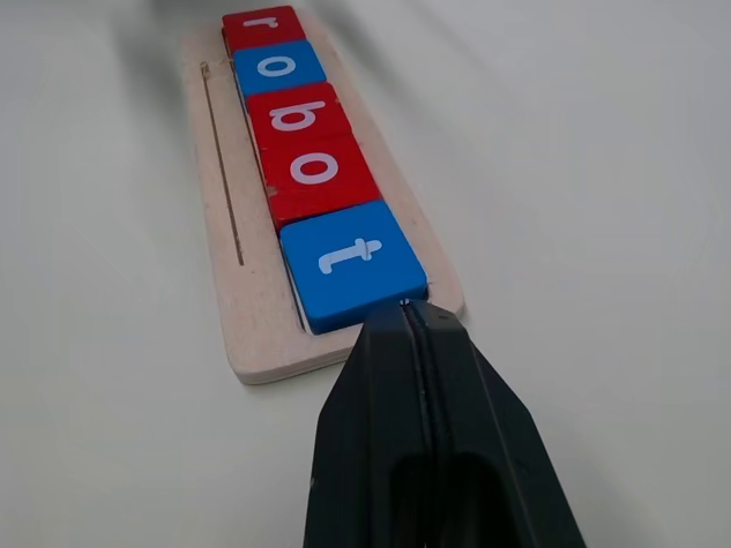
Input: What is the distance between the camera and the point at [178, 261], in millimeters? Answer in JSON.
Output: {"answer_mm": 128}
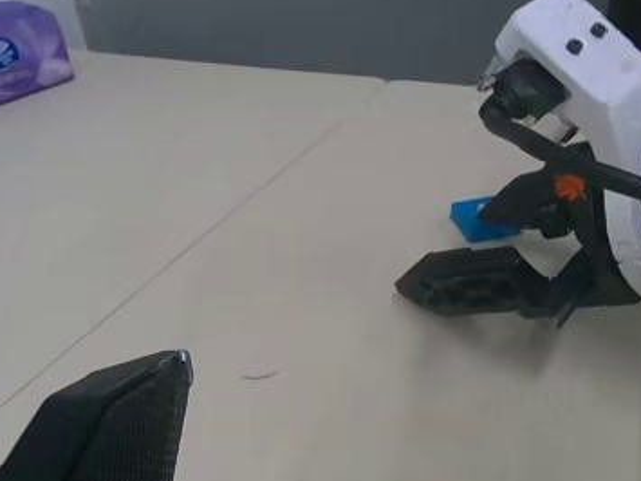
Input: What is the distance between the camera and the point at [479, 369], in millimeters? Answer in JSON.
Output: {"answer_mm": 295}
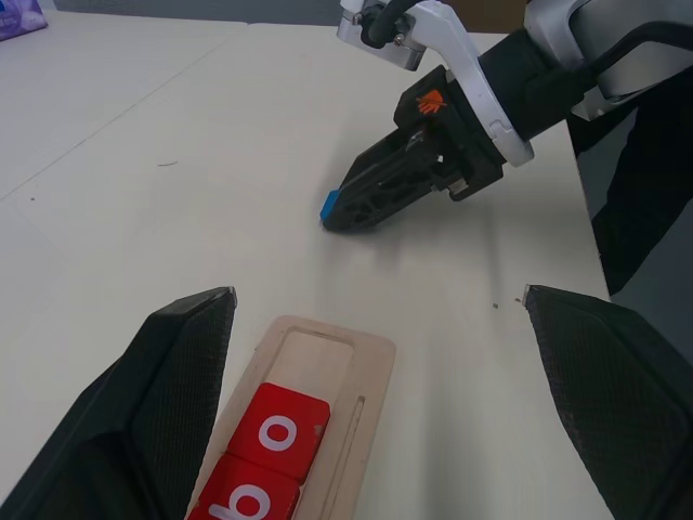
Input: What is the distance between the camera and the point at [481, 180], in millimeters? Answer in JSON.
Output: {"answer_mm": 225}
